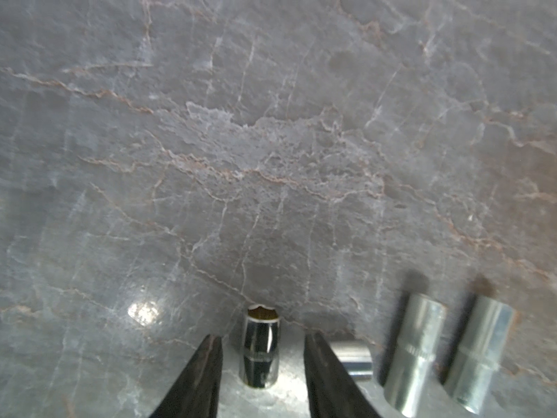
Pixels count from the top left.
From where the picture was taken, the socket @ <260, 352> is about 9 cm away.
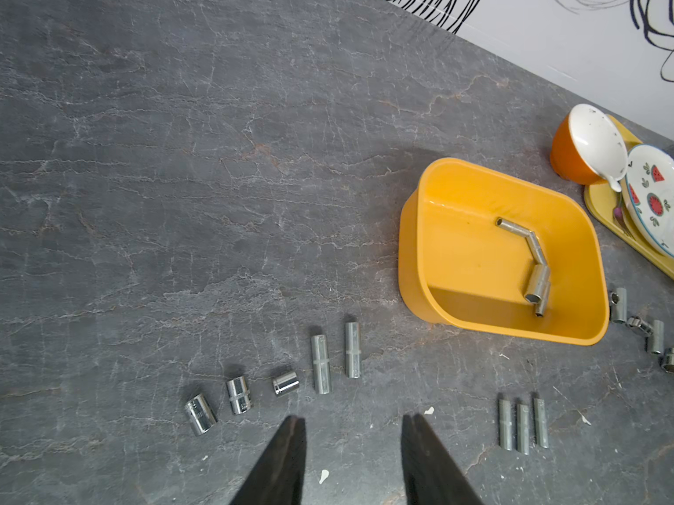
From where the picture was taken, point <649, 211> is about 48 cm away.
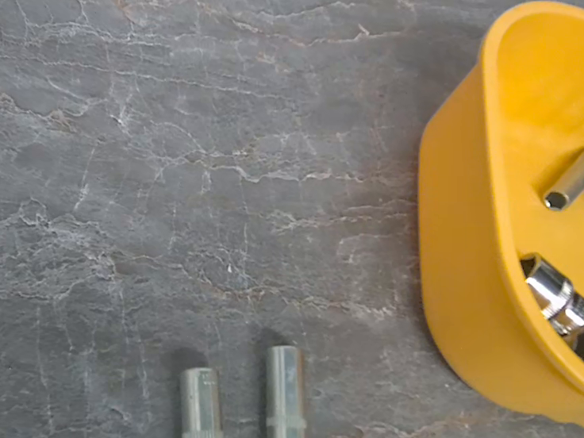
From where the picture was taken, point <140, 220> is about 22 cm away.
